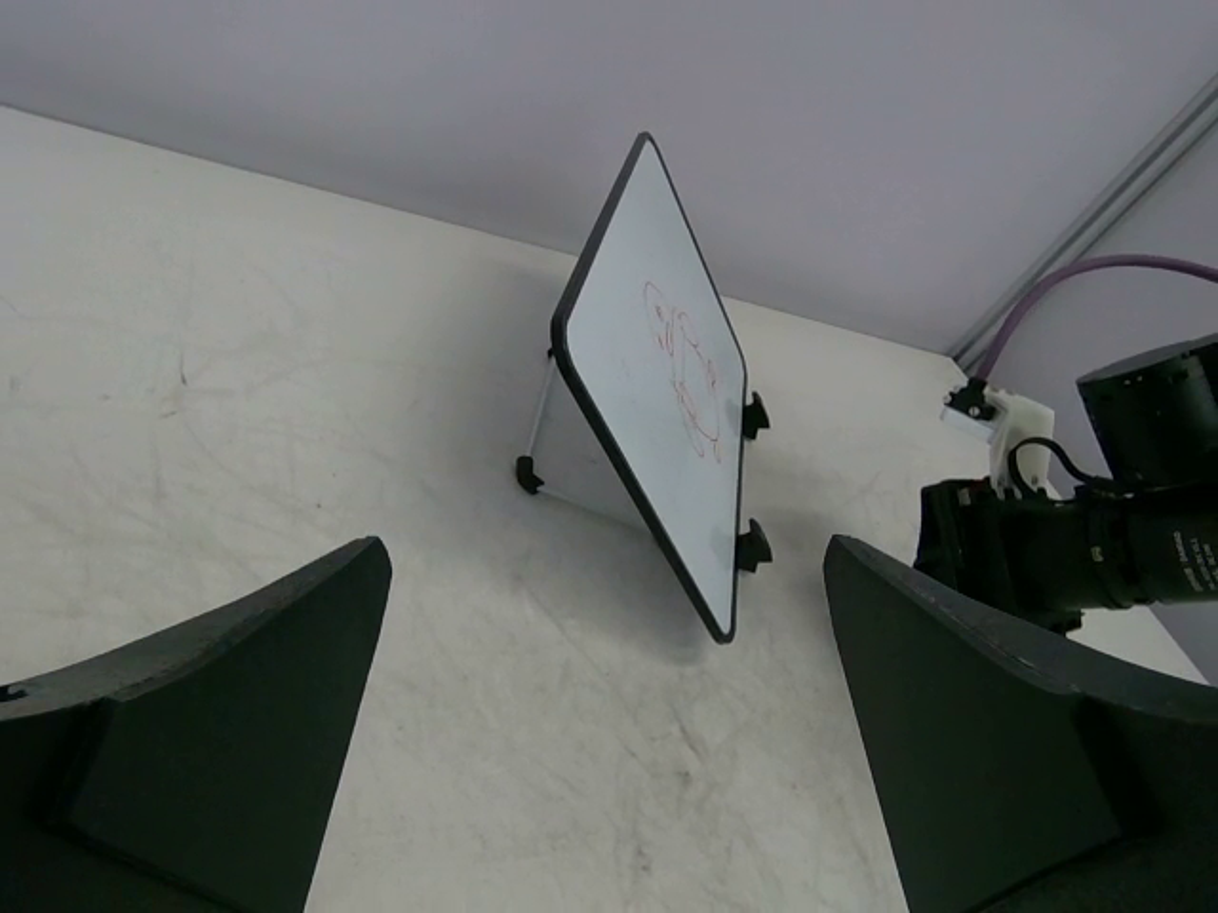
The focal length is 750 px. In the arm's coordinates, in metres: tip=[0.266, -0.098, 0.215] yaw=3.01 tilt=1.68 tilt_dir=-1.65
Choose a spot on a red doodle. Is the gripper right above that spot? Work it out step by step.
Red doodle: pixel (691, 371)
Spot straight below the gripper: (387, 872)
Offset right in the picture ≈ 0.112 m
Offset up in the picture ≈ 0.289 m
Picture right, in the arm's axes = (cos(yaw), sin(yaw)) = (cos(3.01), sin(3.01)) = (-0.991, 0.131)
Picture up, in the arm's axes = (-sin(yaw), cos(yaw)) = (-0.131, -0.991)
Move = offset right * picture right + offset up * picture up = 0.112 * (-0.991, 0.131) + 0.289 * (-0.131, -0.991) = (-0.149, -0.272) m
Target = tip + move = (0.266, -0.098) + (-0.149, -0.272) = (0.117, -0.370) m
Distance to move = sqrt((-0.149)^2 + (-0.272)^2) = 0.310 m
Lined up (within 0.02 m)? 0.310 >= 0.02, so no
